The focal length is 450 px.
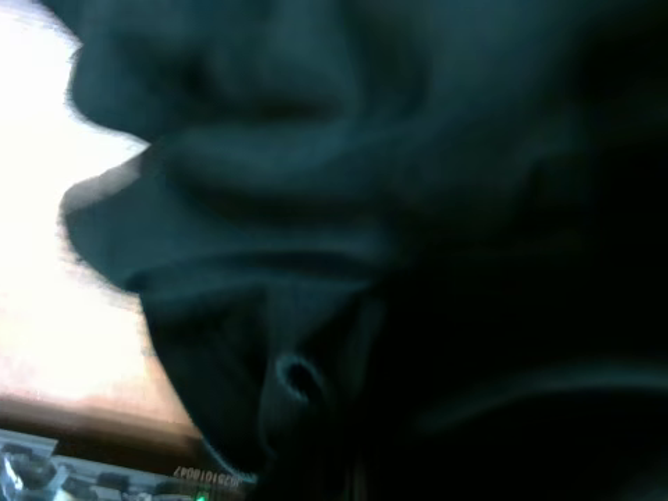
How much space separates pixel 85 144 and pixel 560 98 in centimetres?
13.0

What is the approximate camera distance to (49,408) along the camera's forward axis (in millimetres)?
299

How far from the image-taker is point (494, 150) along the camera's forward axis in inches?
4.68

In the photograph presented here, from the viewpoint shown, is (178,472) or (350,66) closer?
(350,66)

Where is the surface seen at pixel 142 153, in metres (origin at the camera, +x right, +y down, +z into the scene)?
(-0.056, -0.028, 0.133)

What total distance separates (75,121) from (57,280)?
0.289 ft

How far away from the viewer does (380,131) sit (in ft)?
0.385

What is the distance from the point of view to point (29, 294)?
7.81 inches

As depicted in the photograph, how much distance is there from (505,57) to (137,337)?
0.194 meters

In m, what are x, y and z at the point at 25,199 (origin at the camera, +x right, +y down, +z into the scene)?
(-0.105, -0.017, 0.155)

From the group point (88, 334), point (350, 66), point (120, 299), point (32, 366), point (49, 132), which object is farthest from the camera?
point (32, 366)

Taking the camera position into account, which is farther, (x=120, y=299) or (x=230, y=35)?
(x=120, y=299)

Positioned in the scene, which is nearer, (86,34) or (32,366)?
(86,34)

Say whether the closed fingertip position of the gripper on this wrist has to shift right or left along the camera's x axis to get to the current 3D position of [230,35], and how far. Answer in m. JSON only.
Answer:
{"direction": "left", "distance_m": 0.025}

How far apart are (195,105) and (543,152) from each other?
93 mm

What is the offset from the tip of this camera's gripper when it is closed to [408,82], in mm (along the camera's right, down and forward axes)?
(16, -74, 12)

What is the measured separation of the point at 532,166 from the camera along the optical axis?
12.1 cm

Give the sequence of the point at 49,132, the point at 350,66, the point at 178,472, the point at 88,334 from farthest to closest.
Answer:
the point at 178,472 → the point at 88,334 → the point at 49,132 → the point at 350,66

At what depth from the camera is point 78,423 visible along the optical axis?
0.310m

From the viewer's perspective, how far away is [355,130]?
11.8cm

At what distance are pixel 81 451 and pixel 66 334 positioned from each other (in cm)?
13.6

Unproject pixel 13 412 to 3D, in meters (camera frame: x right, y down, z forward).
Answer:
(-0.220, 0.112, 0.312)

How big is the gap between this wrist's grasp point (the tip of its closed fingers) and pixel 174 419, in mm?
227

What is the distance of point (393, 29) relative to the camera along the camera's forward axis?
0.322ft

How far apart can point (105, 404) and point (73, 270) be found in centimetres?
13.7

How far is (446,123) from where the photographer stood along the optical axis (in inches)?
4.49

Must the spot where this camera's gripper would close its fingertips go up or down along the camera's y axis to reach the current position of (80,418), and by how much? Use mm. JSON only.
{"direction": "down", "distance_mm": 79}
